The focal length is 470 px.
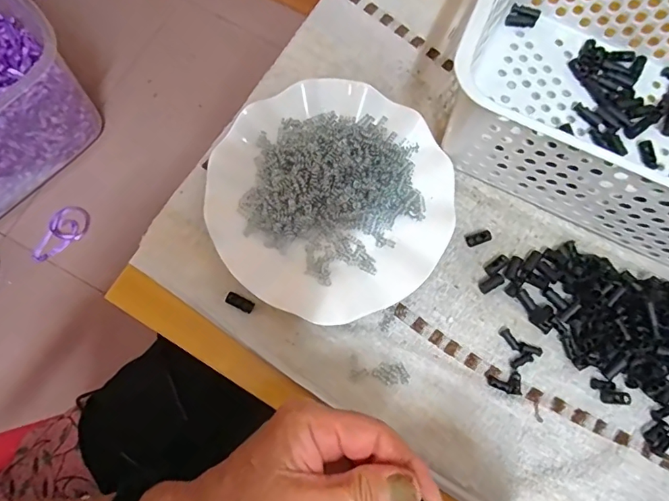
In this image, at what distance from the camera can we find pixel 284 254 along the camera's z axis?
360mm

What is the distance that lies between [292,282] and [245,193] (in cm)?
7.8

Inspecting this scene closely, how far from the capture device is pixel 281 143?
1.227 ft

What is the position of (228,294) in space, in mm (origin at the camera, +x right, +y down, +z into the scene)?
(-79, 33, 351)

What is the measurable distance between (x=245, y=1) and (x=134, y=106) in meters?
0.311

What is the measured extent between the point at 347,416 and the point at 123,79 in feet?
2.947

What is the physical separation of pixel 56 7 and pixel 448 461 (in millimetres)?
1047

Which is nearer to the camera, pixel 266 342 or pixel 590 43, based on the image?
pixel 266 342

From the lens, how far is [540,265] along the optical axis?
1.209 feet

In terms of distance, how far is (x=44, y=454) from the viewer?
0.378 metres

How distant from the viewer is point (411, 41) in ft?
1.362

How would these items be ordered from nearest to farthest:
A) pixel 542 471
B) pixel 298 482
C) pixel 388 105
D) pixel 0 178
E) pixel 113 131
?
1. pixel 298 482
2. pixel 542 471
3. pixel 388 105
4. pixel 0 178
5. pixel 113 131

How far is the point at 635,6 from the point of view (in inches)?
15.18

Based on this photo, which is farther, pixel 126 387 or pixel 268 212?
pixel 126 387

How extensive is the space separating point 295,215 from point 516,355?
7.72 inches

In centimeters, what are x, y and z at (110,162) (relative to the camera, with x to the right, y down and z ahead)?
(-43.3, -16.9, 90.2)

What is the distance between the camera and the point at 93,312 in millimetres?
854

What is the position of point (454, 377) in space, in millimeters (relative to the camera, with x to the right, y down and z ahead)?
(87, 93, 348)

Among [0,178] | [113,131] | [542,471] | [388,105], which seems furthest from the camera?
[113,131]

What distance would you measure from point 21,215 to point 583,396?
3.011 ft

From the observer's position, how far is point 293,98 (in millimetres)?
374

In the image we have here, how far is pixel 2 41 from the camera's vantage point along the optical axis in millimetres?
790

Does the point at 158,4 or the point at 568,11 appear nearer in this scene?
the point at 568,11
